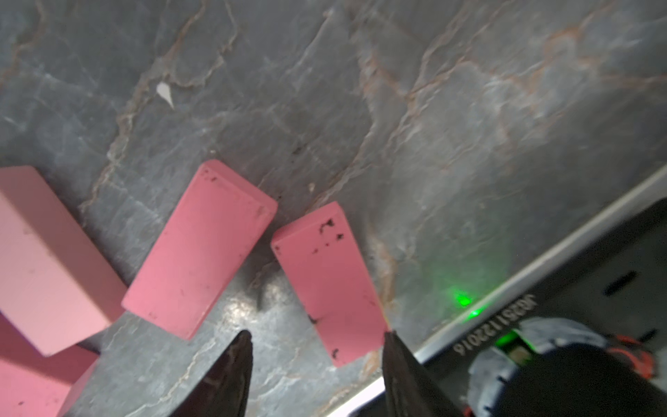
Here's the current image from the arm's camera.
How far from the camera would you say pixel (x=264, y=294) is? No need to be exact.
105 millimetres.

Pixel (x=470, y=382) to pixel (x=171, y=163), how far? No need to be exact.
160 millimetres.

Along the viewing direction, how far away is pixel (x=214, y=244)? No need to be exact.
80 millimetres.

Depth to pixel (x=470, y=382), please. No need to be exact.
111 millimetres.

